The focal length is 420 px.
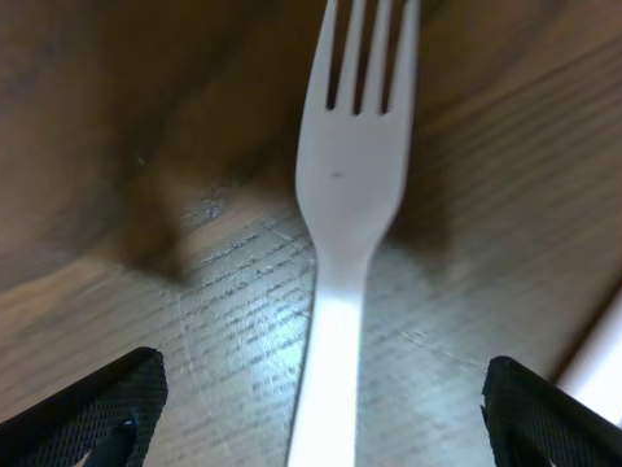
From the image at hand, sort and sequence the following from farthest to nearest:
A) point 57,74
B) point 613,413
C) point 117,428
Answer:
point 613,413 → point 57,74 → point 117,428

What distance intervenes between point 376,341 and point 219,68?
84 millimetres

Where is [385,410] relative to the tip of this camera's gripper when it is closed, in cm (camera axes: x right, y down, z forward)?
(2.1, 2.0, 3.5)

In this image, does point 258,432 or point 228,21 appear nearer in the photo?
point 228,21

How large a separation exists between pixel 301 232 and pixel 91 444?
0.064 meters

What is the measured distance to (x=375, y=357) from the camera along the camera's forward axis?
0.123m

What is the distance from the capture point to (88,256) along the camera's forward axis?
11.5 cm

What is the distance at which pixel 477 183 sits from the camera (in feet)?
0.348

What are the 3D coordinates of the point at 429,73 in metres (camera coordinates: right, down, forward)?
(0.028, -0.038, 0.098)

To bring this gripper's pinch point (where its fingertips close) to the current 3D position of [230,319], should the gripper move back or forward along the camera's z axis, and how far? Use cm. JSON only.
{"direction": "forward", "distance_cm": 2.5}

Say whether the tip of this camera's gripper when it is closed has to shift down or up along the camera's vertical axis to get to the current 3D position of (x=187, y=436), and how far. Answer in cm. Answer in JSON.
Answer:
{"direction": "down", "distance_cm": 3.0}

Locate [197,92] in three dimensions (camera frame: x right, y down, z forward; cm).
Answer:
(-2.7, -3.4, 10.1)

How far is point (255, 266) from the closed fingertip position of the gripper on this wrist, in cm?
3.7

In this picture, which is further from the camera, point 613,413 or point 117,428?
point 613,413

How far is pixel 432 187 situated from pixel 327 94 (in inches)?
1.39

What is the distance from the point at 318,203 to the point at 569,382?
9.4cm

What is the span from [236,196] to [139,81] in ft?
0.116

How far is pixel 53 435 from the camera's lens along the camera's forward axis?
63 mm

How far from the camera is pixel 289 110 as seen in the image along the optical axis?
10.1 cm

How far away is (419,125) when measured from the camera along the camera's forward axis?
10.2 centimetres

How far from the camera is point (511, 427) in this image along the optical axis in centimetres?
8.2

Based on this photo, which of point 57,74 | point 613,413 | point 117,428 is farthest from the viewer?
point 613,413

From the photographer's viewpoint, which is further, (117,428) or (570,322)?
(570,322)

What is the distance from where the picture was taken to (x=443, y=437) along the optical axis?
0.435 ft

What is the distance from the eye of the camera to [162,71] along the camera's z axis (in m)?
0.099

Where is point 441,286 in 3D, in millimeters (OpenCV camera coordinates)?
(36, 14, 116)

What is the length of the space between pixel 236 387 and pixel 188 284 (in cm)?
3.6
